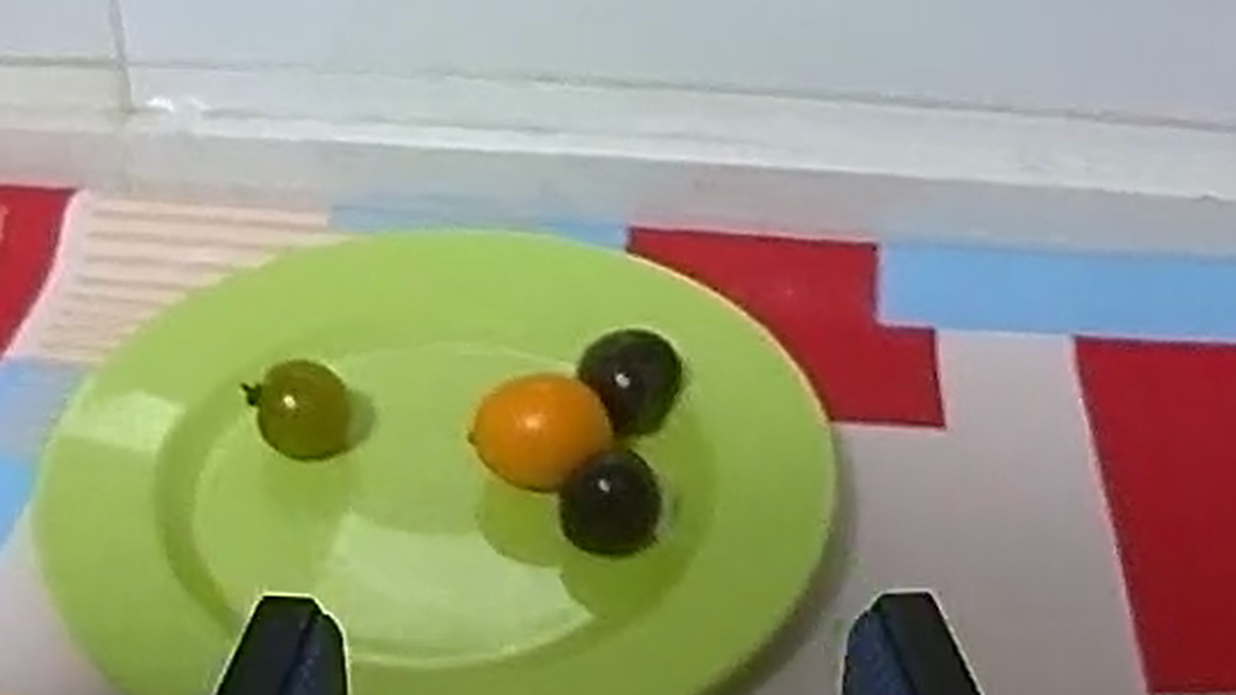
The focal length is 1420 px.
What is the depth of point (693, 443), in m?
0.398
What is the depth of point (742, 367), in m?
0.415
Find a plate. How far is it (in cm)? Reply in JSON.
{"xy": [162, 535], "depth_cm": 36.5}
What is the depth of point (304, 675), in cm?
10.7
